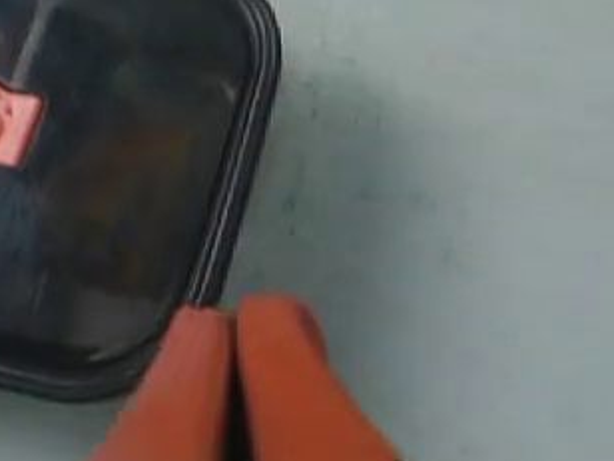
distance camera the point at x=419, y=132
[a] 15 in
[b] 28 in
a
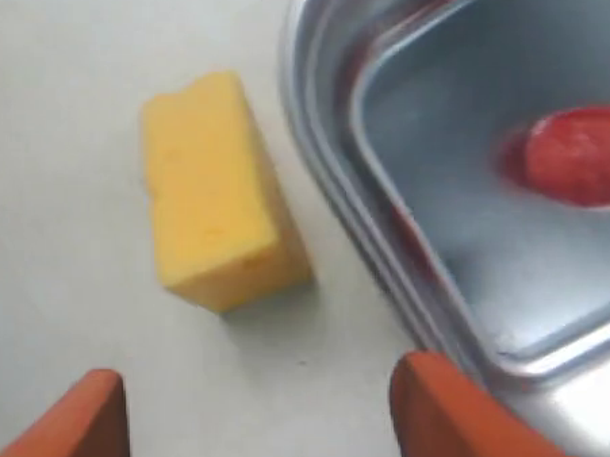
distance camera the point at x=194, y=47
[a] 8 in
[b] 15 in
a
